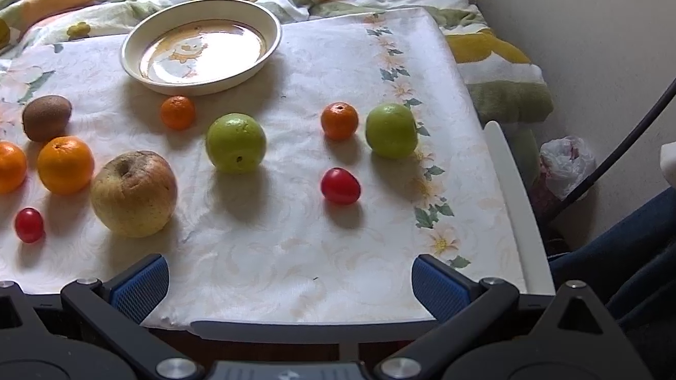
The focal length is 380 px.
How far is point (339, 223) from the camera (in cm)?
31.4
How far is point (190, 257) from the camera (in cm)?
29.3
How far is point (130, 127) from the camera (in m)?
0.383
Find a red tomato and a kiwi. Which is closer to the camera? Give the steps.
Red tomato: pixel (340, 186), depth ≈ 31.3 cm
Kiwi: pixel (46, 114), depth ≈ 35.6 cm
Compare the depths: 31.3 < 35.6
Closer to the camera: red tomato
